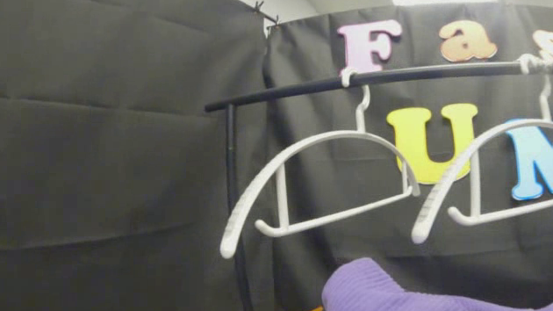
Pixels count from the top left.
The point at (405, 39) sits 39.1 in from the camera.
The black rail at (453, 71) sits 10.5 in from the camera.
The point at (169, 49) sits 34.0 in from the camera.
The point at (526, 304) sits 19.4 in from the camera.
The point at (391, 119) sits 37.8 in from the camera.
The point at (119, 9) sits 27.9 in from the camera.
